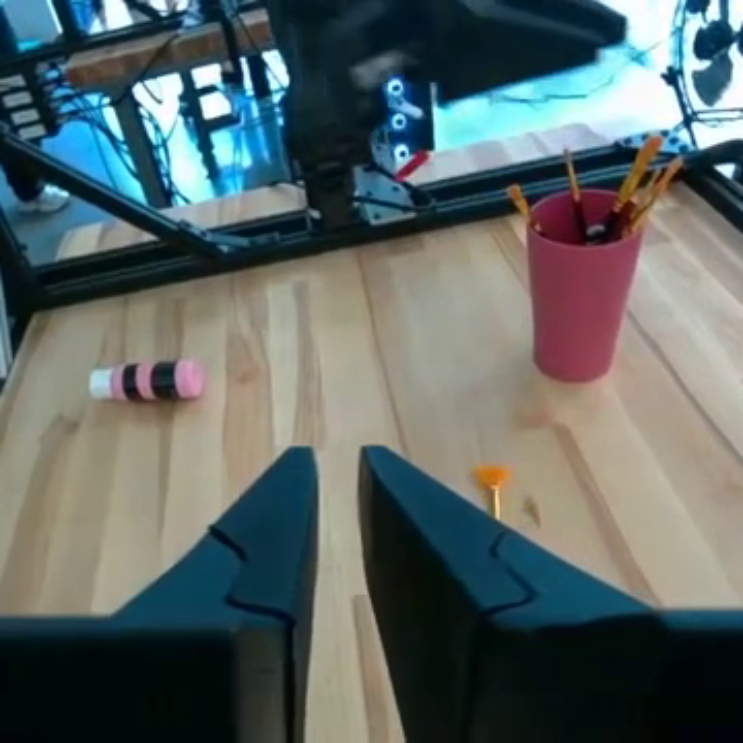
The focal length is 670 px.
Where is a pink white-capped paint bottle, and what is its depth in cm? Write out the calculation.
Position in the image: (149, 380)
Opposite edges: (89, 379), (203, 379)
Size in pixels = 203 - 89 = 114 px
Physical size ≈ 10.7 cm
Depth = focal length × physical size / size in pixels = 670 × 10.7 / 114 = 62.9 cm
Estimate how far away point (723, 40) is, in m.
2.251
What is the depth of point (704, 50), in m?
2.262
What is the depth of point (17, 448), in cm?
60.1
